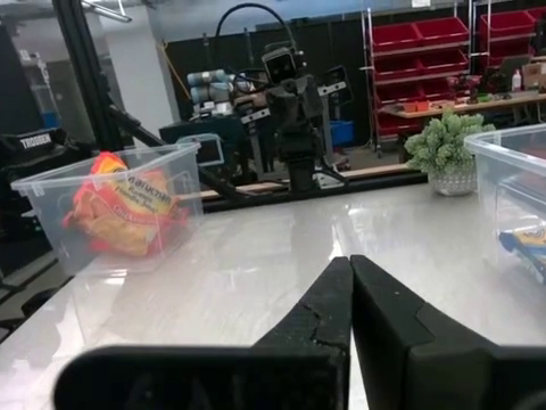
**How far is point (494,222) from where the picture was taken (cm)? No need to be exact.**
41

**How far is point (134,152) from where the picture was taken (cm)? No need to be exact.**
74

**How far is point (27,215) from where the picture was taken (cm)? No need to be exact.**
82

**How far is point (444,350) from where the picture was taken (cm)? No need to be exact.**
5

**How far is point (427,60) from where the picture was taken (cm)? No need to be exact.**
354

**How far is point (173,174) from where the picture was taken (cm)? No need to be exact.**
60

